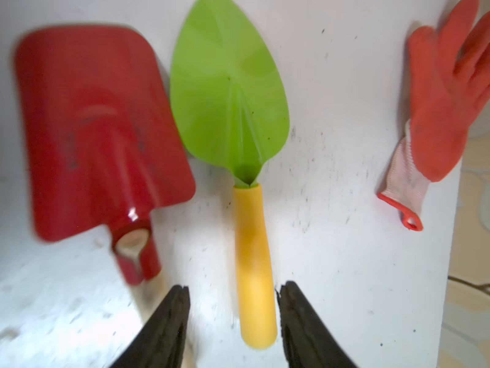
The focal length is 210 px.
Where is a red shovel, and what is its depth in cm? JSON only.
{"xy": [110, 169], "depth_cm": 9.3}
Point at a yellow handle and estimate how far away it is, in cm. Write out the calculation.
Pixel: (253, 254)
Endpoints: (247, 189), (260, 348)
Size in pixels = sqrt((260 - 247)^2 + (348 - 189)^2) = 160 px
True size: about 9.7 cm
Depth = focal length * true size / size in pixels = 210 * 9.7 / 160 = 12.7 cm
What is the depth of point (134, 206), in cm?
9.7
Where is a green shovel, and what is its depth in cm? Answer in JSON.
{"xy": [228, 101], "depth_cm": 12.1}
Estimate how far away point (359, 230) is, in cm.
19.7
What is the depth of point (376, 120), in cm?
19.6
